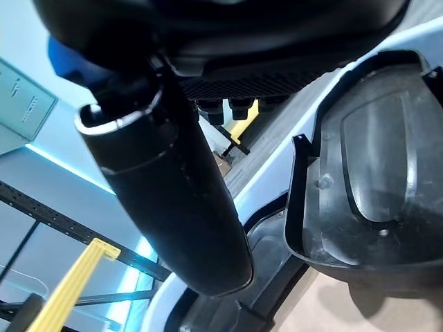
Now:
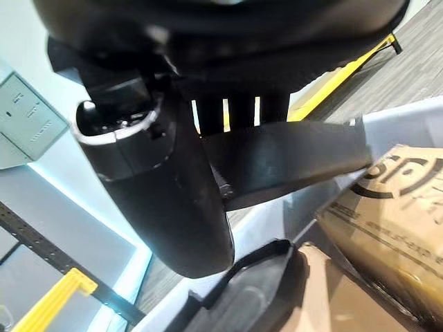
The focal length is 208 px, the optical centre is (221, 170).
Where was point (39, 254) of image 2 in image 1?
[59, 230]
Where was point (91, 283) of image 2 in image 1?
[114, 249]
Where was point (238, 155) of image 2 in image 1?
moved
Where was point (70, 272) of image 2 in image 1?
[92, 242]
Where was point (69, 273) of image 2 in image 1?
[92, 243]
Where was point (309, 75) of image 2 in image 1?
on the gripper
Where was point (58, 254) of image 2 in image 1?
[77, 227]
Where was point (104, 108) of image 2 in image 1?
on the gripper
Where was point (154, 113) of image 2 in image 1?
moved
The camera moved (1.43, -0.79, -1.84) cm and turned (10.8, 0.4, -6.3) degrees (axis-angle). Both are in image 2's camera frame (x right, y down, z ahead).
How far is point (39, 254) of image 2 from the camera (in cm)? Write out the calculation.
Same point in image 1: (59, 230)
Lens distortion: small
Corrected for the turn = (59, 230) rotated by (-10.8, -0.4, 6.3) degrees = (37, 256)
Disparity in x = 37 - 39 = -2 px, too small to triangulate
Estimated depth ~ 63.1 cm
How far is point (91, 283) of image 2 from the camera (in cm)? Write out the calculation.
Same point in image 1: (114, 249)
Lens distortion: small
Corrected for the turn = (114, 249) rotated by (-10.8, -0.4, 6.3) degrees = (91, 284)
Disparity in y = 284 - 283 = 1 px, too small to triangulate
Estimated depth ~ 66.5 cm
